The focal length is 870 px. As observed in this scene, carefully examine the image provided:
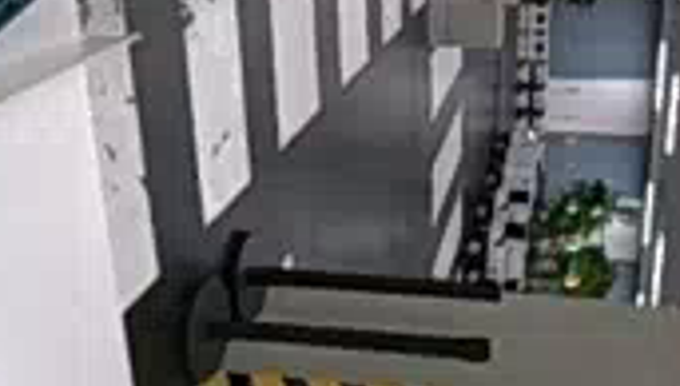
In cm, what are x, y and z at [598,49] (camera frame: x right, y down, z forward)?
(417.4, -232.1, 1388.3)

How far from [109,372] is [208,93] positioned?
2062 mm

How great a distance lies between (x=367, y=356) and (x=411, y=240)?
11.824 ft

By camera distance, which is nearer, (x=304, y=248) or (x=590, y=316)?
(x=590, y=316)

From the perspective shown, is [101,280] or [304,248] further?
[304,248]

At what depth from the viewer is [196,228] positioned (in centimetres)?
264.8

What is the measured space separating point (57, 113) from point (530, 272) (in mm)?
10475

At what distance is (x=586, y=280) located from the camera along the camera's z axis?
34.971 ft

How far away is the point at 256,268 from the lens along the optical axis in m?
3.021

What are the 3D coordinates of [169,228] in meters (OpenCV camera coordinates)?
(-0.483, 0.101, 2.446)

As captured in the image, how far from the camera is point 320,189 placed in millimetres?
3928

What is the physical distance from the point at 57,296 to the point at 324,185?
11.155 feet

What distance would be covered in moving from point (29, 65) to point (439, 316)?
2691 millimetres

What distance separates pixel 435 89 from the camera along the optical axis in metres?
7.058

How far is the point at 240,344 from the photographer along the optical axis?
9.433ft

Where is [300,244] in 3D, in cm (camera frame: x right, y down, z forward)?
(-17.1, 22.0, 370.4)

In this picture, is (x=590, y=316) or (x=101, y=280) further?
(x=590, y=316)

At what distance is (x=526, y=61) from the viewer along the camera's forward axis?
1397.3 centimetres

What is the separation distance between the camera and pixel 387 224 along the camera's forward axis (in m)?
5.465

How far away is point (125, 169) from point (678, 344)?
1.850 meters

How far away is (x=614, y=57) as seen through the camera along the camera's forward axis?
45.405 feet

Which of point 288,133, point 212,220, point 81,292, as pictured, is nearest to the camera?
point 81,292

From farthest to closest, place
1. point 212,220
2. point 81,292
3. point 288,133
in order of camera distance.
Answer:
point 288,133 → point 212,220 → point 81,292
